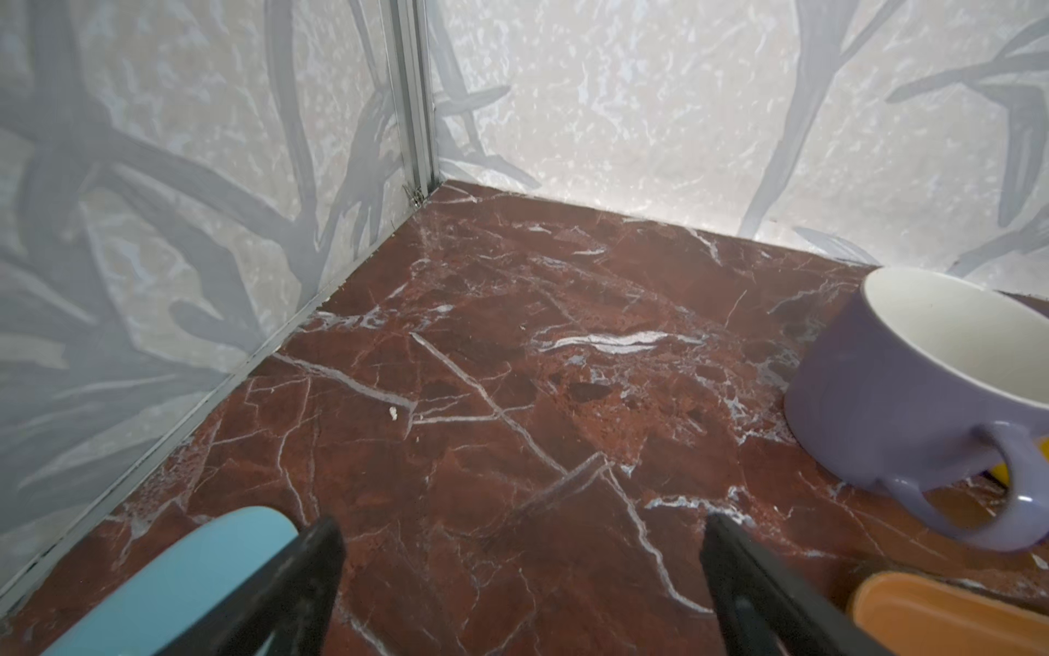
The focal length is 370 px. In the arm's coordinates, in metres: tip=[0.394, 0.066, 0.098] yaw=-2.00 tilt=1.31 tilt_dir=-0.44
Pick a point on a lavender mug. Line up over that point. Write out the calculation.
Lavender mug: pixel (919, 390)
Going straight down, the gripper lands at: (509, 629)
Offset right in the image ~ 0.175 m
Offset up in the image ~ 0.062 m
Image right, in the arm's axes = (cos(yaw), sin(yaw)) = (cos(-2.00), sin(-2.00)) = (-0.416, -0.909)
Image up, in the arm's axes = (-sin(yaw), cos(yaw)) = (0.909, -0.416)
Move = offset right * image right + offset up * image up = 0.175 * (-0.416, -0.909) + 0.062 * (0.909, -0.416) = (-0.016, -0.185) m
Goal = tip + move = (0.394, 0.066) + (-0.016, -0.185) = (0.378, -0.119) m
Distance to move = sqrt((-0.016)**2 + (-0.185)**2) = 0.186 m
Lined up already (within 0.02 m)? 0.186 >= 0.02, so no
